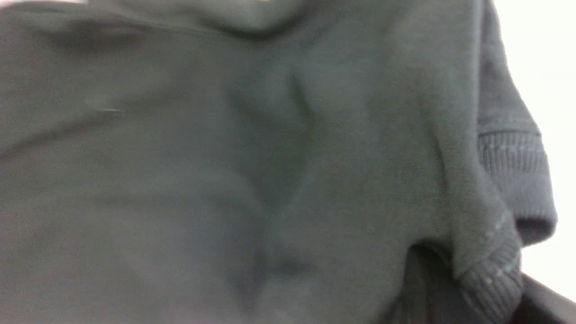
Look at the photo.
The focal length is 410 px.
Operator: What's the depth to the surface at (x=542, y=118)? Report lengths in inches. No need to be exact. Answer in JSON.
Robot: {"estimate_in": 10}
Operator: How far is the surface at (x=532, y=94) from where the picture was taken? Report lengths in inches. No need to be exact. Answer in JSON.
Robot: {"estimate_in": 10}
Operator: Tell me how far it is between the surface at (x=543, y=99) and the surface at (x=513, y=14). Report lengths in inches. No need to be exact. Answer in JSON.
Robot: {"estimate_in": 2}
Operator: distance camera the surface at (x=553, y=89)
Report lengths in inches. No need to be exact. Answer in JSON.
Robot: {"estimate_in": 10}
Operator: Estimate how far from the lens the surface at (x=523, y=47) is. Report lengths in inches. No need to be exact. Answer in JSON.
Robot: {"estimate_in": 10}
